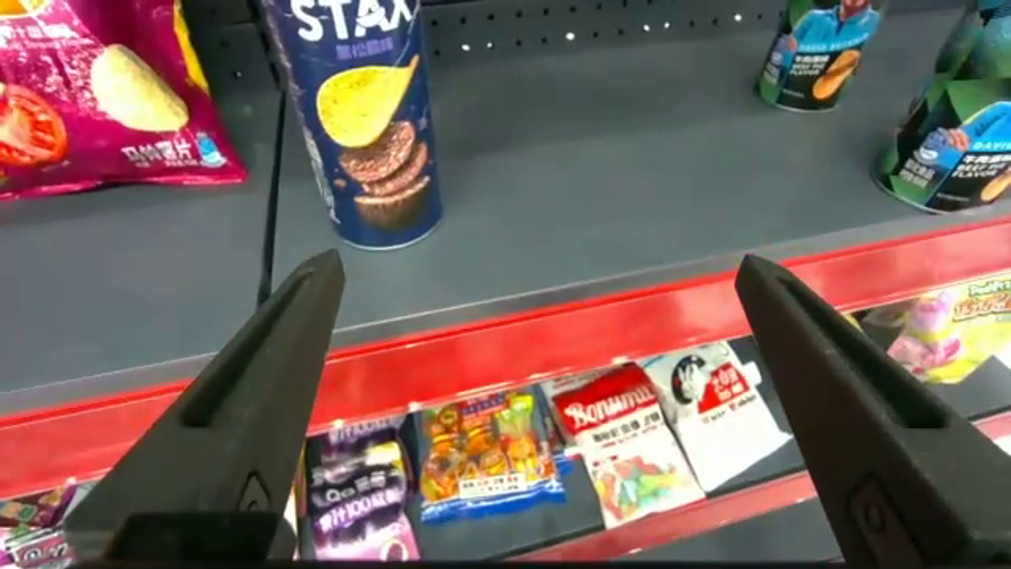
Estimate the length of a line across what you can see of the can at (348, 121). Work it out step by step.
True size ≈ 6.2 cm
Opposite edges: (303, 127), (428, 113)
Size in pixels = √((428 − 303)² + (127 − 113)²) = 126 px
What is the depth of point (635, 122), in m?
0.404
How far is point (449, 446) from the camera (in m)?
0.616
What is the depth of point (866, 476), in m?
0.084
